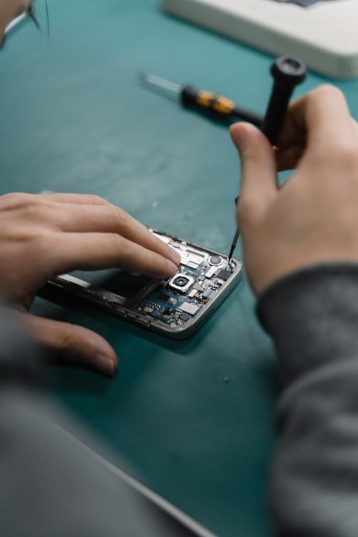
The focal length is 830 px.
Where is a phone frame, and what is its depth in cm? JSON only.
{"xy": [136, 316], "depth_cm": 54.1}
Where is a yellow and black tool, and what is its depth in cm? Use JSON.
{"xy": [205, 100], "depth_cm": 70.7}
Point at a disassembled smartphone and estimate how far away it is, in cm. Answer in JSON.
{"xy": [159, 296], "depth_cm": 55.5}
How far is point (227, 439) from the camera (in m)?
0.486
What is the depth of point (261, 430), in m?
0.490
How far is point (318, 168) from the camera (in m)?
0.442
